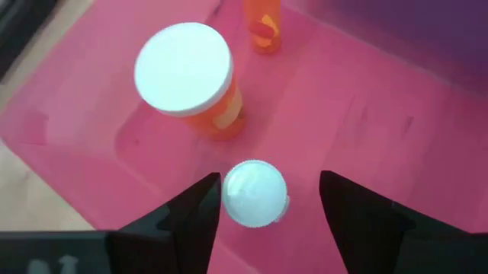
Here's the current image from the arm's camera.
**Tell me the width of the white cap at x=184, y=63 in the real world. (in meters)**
0.045 meters

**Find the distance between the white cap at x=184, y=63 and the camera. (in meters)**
0.114 meters

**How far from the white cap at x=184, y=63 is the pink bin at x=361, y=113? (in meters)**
0.119 meters

